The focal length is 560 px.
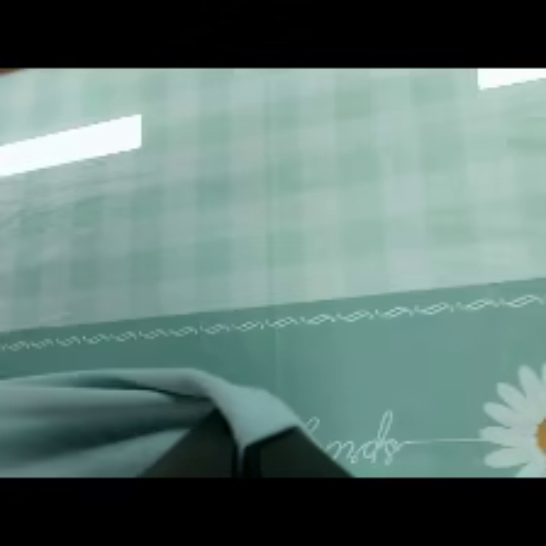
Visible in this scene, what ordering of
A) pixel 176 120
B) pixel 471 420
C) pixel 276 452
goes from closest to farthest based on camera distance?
1. pixel 276 452
2. pixel 471 420
3. pixel 176 120

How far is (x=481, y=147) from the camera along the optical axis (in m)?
0.52

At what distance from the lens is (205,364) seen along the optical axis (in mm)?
556

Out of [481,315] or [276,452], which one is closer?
[276,452]

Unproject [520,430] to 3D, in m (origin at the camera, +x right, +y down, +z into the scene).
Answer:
(0.227, 0.102, 0.450)

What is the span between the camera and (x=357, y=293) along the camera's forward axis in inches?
20.61

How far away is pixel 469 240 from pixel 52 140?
49.9 centimetres

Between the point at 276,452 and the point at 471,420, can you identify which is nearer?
the point at 276,452

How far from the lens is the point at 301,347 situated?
1.733ft

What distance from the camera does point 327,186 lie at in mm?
560

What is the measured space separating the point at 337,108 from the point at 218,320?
0.25m

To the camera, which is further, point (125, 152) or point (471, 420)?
point (125, 152)

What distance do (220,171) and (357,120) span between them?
0.494 ft

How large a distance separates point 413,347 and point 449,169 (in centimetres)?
17.3

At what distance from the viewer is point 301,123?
23.08 inches

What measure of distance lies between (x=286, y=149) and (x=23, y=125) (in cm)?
35.7

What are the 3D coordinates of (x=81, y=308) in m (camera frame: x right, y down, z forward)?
(-0.173, 0.006, 0.623)

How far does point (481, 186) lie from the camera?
51.1cm

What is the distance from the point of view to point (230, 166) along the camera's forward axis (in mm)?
602

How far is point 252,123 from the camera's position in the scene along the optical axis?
0.60 metres

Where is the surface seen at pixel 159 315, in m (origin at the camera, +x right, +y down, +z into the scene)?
(-0.081, 0.013, 0.587)

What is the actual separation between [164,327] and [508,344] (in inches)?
12.72

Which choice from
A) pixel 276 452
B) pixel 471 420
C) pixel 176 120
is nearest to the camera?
pixel 276 452
